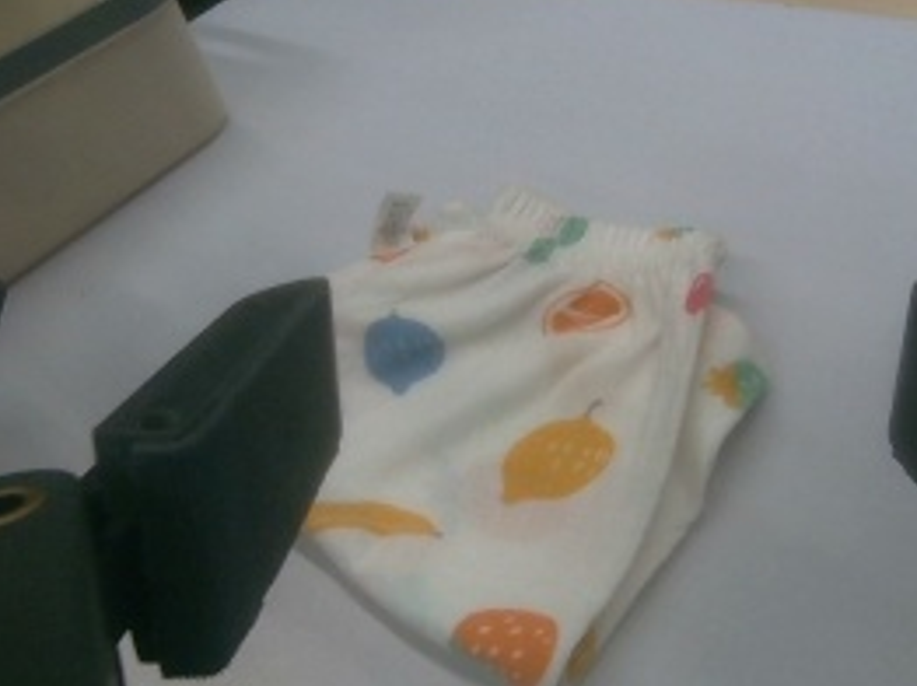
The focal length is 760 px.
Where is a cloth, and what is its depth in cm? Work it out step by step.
Pixel: (554, 383)
Edge pixels: (393, 620), (607, 226)
Apparent size = sqrt((607 - 393)**2 + (620 - 226)**2) = 448 px
Real size ~ 14.1 cm
Distance from the camera = focal length * real size / apparent size = 760 * 14.1 / 448 = 23.9 cm
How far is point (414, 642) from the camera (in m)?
0.200
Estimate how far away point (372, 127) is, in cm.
39.0
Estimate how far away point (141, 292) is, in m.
0.332
